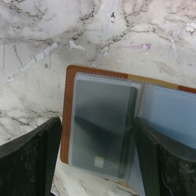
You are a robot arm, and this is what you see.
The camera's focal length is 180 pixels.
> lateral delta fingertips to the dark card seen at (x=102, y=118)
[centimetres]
Right by 0.4 cm
